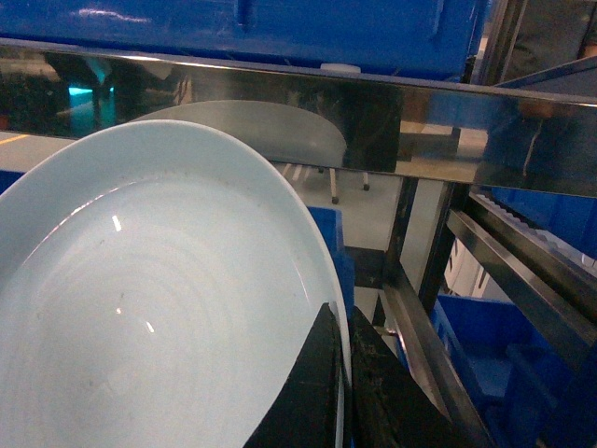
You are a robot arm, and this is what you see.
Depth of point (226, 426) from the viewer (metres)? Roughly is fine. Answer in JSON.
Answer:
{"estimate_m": 0.11}
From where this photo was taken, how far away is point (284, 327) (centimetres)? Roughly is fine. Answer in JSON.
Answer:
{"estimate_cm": 11}
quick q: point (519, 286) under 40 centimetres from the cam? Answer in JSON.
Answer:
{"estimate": false}
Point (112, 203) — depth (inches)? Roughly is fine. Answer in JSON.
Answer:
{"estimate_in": 6}
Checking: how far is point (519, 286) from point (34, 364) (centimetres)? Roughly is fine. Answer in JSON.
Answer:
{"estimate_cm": 59}
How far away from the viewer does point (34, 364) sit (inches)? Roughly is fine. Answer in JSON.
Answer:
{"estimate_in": 5}
